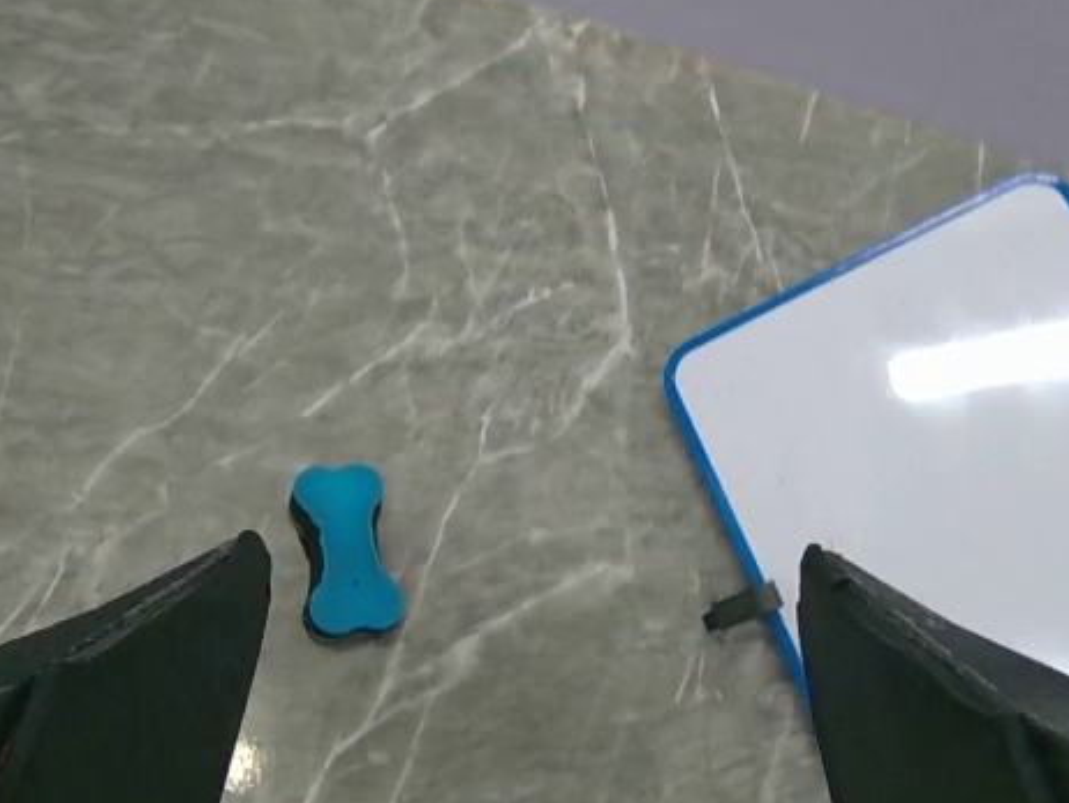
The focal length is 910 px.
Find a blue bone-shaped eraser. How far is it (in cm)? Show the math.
Position in the image: (352, 598)
Edges: (337, 467), (357, 633)
Apparent span = √((357 - 337)² + (633 - 467)²) = 167 px
Physical span ≈ 7.1 cm
Depth = focal length · physical span / apparent span = 910 · 7.1 / 167 = 38.7 cm
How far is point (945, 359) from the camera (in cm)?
41.9
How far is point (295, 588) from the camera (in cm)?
37.7
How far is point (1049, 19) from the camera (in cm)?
61.3
